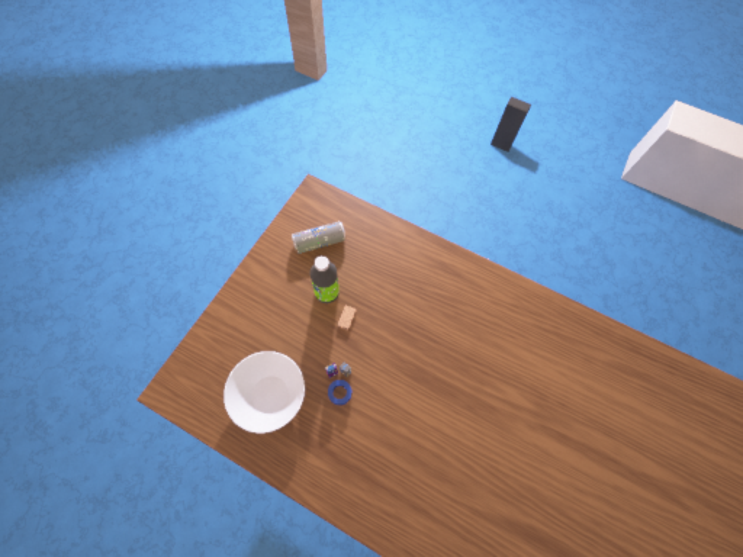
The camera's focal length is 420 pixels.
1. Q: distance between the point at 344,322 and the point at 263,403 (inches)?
10
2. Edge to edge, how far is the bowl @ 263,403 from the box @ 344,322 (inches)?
6
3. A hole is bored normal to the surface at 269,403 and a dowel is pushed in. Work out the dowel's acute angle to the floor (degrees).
89
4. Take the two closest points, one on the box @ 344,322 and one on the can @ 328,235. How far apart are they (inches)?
7
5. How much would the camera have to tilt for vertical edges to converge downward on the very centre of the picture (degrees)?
24
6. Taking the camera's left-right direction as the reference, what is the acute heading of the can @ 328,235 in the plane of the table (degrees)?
19
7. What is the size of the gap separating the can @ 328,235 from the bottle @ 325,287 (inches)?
3
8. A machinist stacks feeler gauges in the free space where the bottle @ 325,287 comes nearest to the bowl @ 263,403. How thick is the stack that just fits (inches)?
6
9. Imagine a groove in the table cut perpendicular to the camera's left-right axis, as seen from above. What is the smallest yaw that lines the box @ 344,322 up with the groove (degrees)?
16
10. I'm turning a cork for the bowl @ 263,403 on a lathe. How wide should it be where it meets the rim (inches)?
7
